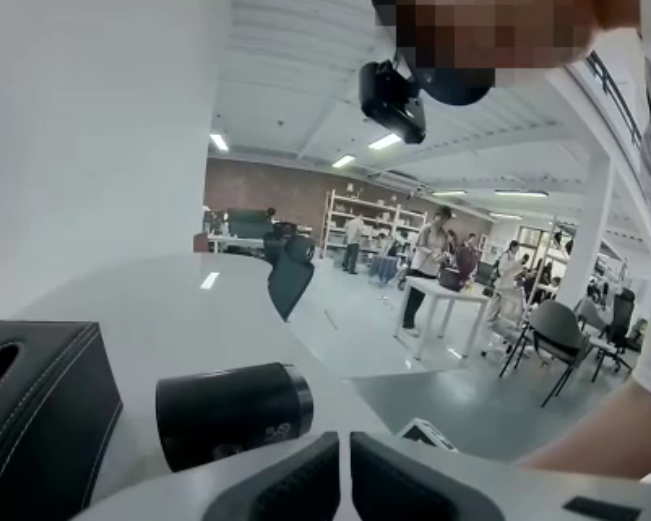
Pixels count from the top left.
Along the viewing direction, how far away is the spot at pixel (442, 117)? Approximately 2.91 m.
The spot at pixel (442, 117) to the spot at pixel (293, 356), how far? Approximately 3.62 m.
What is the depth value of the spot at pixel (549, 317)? Approximately 1.30 m.
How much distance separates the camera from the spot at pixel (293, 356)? Approximately 0.34 m.
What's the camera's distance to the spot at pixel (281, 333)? Approximately 0.40 m.
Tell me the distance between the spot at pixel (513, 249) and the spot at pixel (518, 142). Approximately 1.48 m.
